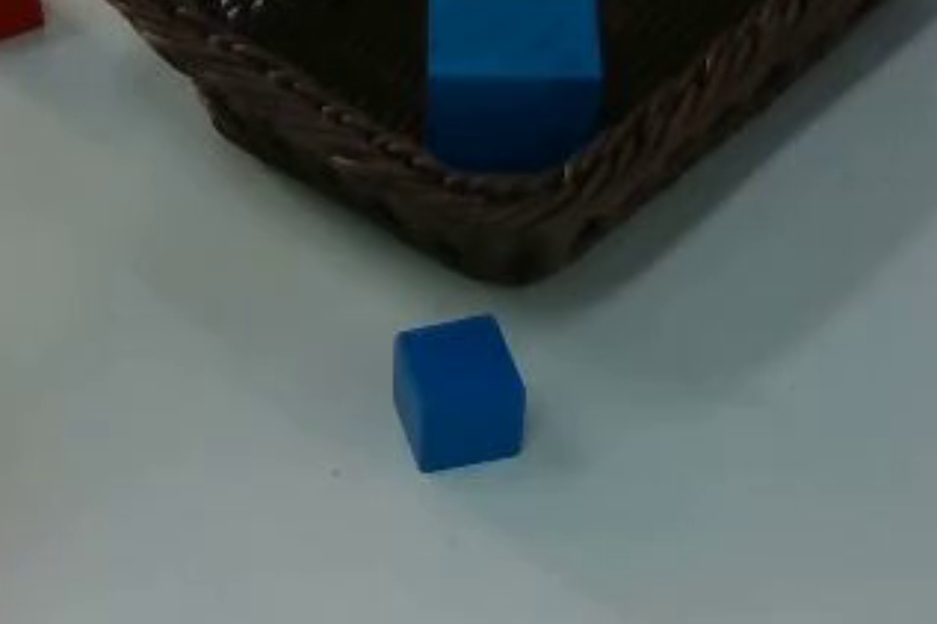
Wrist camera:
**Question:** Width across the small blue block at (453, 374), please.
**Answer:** Around 1.4 inches, I'd say.

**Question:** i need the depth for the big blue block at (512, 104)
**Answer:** Roughly 20.3 inches from the viewpoint.

